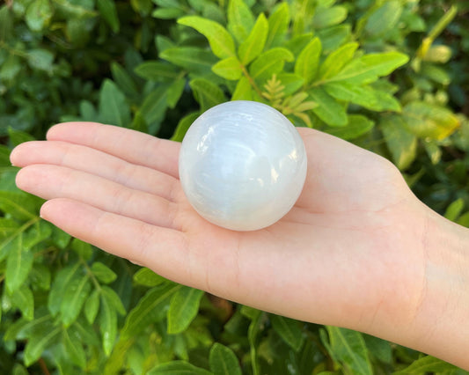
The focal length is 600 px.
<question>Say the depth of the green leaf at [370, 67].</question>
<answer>296 mm</answer>
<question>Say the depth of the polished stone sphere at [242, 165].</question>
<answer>259 mm</answer>
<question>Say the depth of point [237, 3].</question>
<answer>299 mm</answer>
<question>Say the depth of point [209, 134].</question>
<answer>264 mm</answer>
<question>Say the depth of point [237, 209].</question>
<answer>261 mm</answer>
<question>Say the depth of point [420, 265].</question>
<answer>274 mm</answer>
